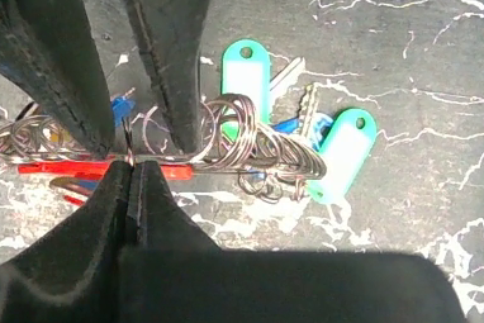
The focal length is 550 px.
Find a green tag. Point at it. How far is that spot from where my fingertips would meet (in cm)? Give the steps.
Where the fingertips would meet: pixel (132, 172), depth: about 14.9 cm
Green tag: pixel (352, 133), depth: about 26.1 cm
Ahead = object depth - fingertip depth = 26.1 - 14.9 = 11.2 cm
Right of the fingertips: about 9.9 cm
Down from the fingertips: about -0.5 cm
Straight-line distance = sqrt(ahead^2 + right^2 + down^2) = sqrt(11.2^2 + 9.9^2 + (-0.5)^2) = 15.0 cm
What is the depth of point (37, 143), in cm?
18.2
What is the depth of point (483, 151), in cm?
26.3
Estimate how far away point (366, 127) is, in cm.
26.2
